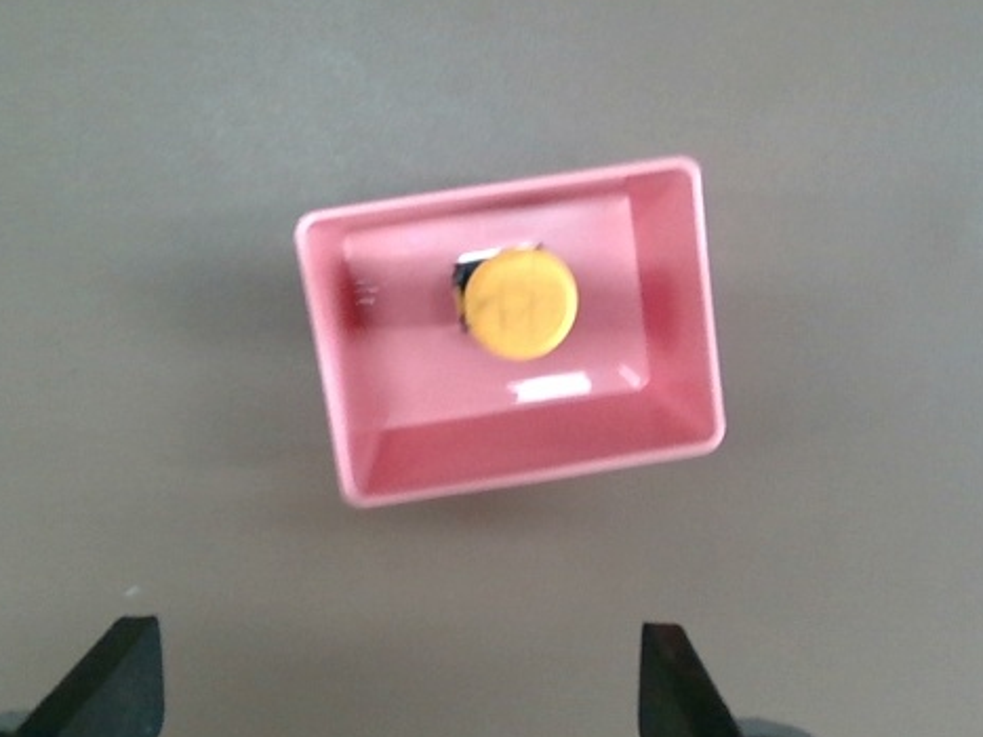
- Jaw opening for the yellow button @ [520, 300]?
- Around 40 mm, I'd say.
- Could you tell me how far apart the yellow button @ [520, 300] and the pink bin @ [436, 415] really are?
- roughly 106 mm
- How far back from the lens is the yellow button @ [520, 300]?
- Looks like 280 mm.
